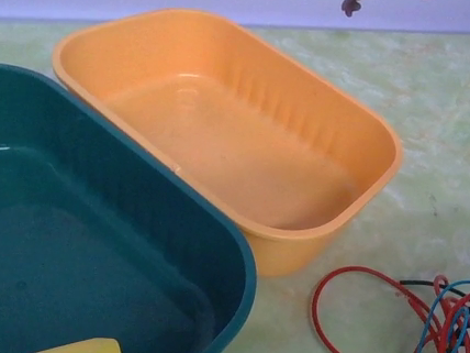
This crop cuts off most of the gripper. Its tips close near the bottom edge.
Determine how far the end effector tips are from the orange tub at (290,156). Answer: Around 0.289 m, I'd say.
Determine how far the end effector tips are from the teal bin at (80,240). Answer: Around 0.224 m, I'd say.
